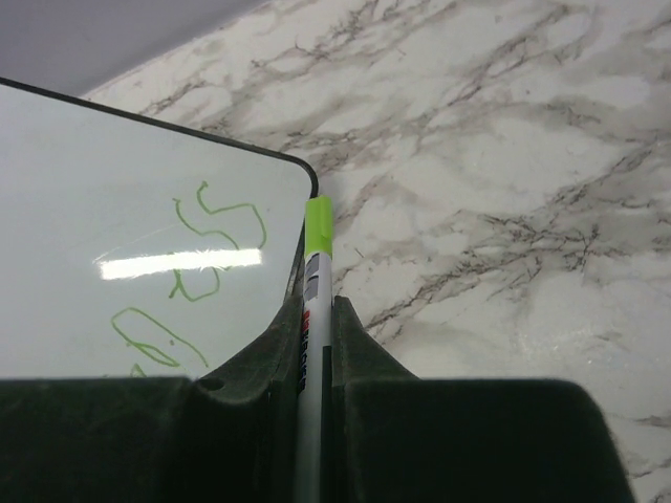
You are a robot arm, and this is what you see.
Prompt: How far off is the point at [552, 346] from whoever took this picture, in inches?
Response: Roughly 10 inches.

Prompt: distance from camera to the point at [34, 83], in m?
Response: It's 0.53 meters away.

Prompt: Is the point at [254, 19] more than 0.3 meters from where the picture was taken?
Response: Yes

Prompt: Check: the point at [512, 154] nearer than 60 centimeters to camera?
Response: Yes

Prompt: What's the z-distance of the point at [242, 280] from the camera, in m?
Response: Around 0.31 meters.

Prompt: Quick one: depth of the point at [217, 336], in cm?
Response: Estimated at 30 centimeters.

